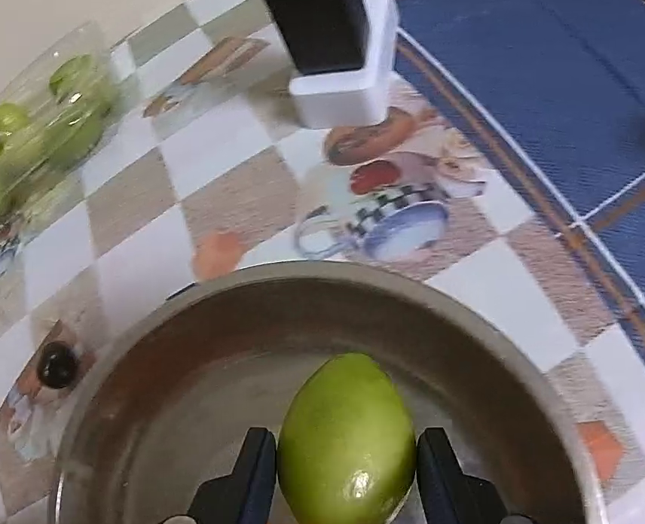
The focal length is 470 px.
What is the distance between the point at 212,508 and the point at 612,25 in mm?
348

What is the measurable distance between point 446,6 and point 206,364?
0.282 m

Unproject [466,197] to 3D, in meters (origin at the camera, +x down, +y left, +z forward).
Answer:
(-0.032, -0.068, 0.213)

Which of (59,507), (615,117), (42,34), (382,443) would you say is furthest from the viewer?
(42,34)

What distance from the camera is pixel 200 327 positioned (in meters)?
0.198

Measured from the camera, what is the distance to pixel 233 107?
0.292 metres

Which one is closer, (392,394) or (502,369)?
(392,394)

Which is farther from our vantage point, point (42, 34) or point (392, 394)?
point (42, 34)

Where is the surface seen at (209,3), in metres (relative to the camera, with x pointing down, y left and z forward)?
(-0.243, 0.106, 0.373)

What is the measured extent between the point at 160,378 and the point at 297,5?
186 millimetres

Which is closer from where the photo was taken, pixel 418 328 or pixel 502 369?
pixel 502 369

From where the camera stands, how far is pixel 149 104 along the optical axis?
325mm

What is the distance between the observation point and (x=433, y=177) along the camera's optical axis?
22.2 centimetres

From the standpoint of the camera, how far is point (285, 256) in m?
0.226

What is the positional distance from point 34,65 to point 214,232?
0.941ft

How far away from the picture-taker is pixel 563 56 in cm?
23.9

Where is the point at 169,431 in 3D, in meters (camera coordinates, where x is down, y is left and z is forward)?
(0.079, 0.074, 0.201)

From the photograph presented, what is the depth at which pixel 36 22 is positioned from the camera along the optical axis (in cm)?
34.1

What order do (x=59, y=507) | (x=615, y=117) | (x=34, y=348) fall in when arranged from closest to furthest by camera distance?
(x=59, y=507)
(x=615, y=117)
(x=34, y=348)

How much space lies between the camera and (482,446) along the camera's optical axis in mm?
159

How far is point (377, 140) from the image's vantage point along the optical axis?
245 millimetres

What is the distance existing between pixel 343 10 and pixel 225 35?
0.588 ft

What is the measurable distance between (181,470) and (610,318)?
0.674 feet
